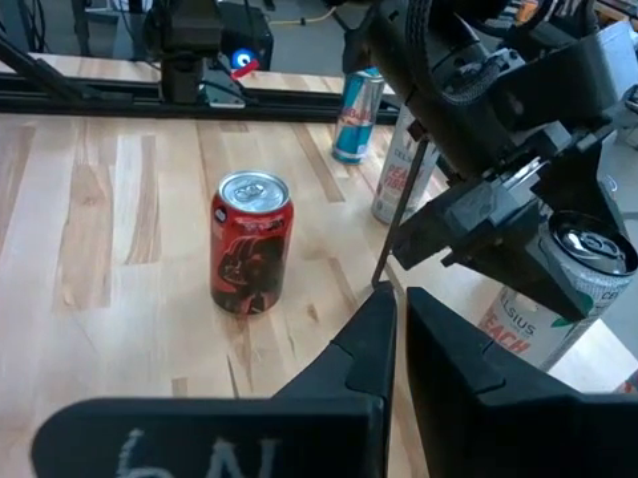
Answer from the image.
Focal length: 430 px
(1) Compared to 2.6 centimetres, is the red can near <251, 203> wider?
A: Yes
B: No
Solution: A
(2) Which sits closer to the camera, the red can near <251, 203> or the blue-topped can near <346, 148>, in this frame?
A: the blue-topped can
B: the red can
Solution: B
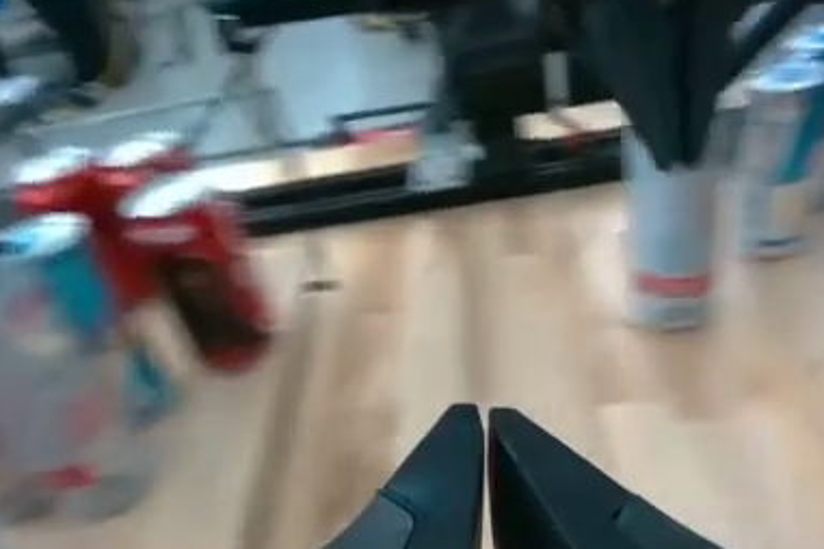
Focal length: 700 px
(3) Compared to 2.5 centimetres, is the red Coca-Cola can near <184, 228> wider?
A: No
B: Yes
Solution: B
